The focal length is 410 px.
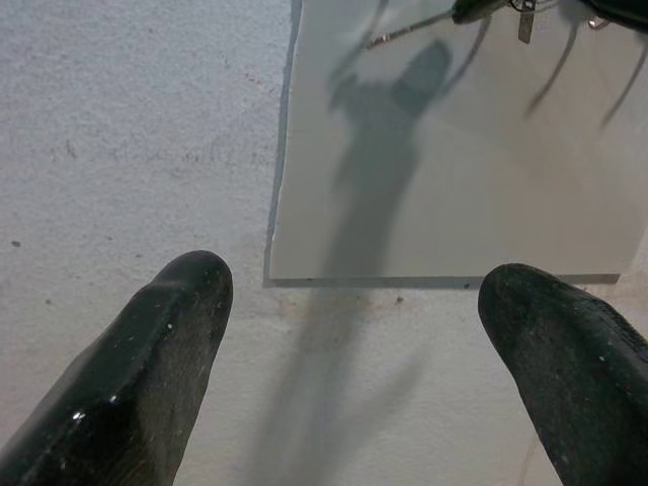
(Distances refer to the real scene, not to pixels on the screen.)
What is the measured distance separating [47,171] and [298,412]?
8.36 inches

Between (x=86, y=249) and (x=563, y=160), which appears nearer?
(x=86, y=249)

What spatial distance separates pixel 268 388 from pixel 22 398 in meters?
0.14

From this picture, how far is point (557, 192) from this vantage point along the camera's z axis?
0.919ft

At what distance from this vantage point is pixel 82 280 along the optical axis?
213 mm

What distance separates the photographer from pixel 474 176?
0.26 meters

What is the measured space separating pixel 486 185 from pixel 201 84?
0.18 metres

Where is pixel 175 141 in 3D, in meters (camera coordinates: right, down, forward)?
(-0.076, -0.049, 0.203)

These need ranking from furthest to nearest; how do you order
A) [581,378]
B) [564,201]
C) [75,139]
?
[564,201] → [75,139] → [581,378]

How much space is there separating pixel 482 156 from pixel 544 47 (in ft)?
0.23

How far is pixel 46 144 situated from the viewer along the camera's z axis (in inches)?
7.37

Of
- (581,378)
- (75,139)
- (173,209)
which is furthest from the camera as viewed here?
(173,209)

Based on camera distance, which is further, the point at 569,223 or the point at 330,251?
the point at 569,223

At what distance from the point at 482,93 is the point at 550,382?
20.4cm

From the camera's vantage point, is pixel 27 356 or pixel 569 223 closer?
pixel 27 356

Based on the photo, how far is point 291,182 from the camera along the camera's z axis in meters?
0.23

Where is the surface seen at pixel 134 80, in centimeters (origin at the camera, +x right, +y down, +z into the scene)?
(-9.1, -7.4, 18.9)

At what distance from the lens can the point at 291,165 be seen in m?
0.22

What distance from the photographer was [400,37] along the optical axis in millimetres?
214

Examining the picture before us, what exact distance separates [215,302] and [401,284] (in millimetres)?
199

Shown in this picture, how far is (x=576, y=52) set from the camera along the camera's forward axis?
0.809 feet

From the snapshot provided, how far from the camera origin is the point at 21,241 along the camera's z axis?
7.80 inches

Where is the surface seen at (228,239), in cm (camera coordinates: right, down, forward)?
(-5.6, 0.0, 22.8)
